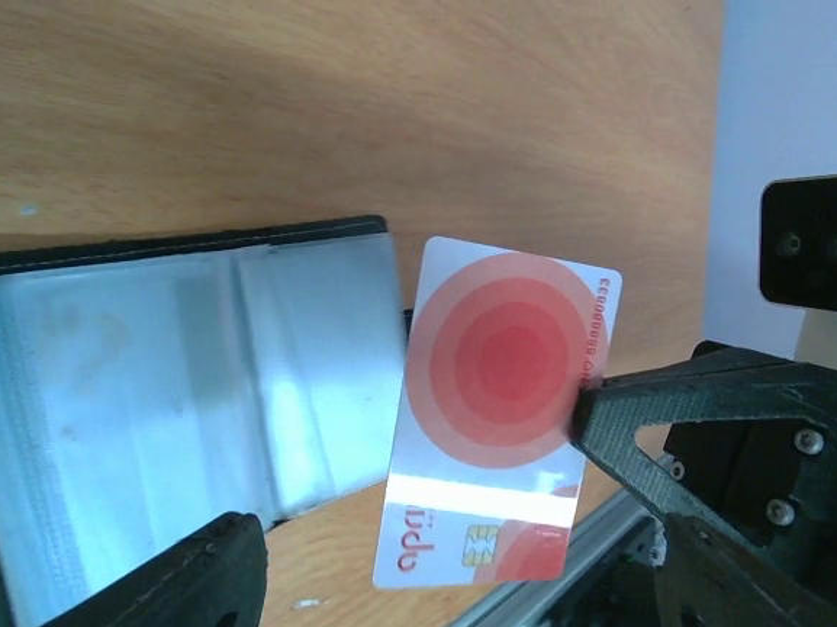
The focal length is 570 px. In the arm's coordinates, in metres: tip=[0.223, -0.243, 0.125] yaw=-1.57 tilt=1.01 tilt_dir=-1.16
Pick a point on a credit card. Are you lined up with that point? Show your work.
Credit card: at (511, 333)
Spot straight below the gripper: (148, 440)
Offset right in the picture: about 0.043 m
Offset up in the picture: about 0.032 m
Picture right, in the arm's axes = (cos(yaw), sin(yaw)) = (cos(-1.57), sin(-1.57)) = (0.001, -1.000)
Picture up, in the arm's axes = (-sin(yaw), cos(yaw)) = (1.000, 0.001)
Move = offset right * picture right + offset up * picture up = 0.043 * (0.001, -1.000) + 0.032 * (1.000, 0.001) = (0.032, -0.043) m
New position = tip + move = (0.223, -0.243) + (0.032, -0.043) = (0.255, -0.286) m
Distance to move = sqrt(0.032^2 + (-0.043)^2) = 0.054 m
Lined up (within 0.02 m)? 0.054 >= 0.02, so no
